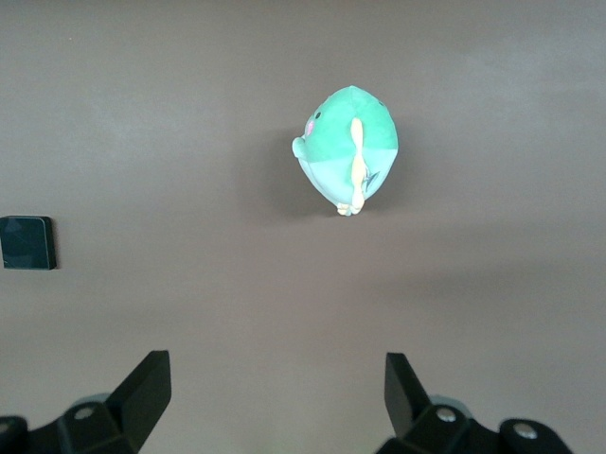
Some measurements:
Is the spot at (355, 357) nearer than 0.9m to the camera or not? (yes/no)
Yes.

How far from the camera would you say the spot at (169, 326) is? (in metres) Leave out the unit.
0.603

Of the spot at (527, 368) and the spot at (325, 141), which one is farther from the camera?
spot at (527, 368)

